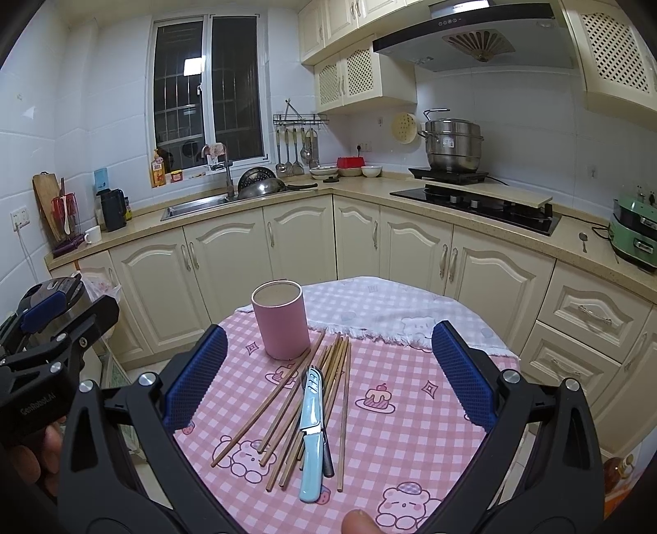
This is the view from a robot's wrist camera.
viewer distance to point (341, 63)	1.40 m
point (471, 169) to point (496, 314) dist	0.65 m
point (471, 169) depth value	0.99 m
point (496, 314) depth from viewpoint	0.76 m
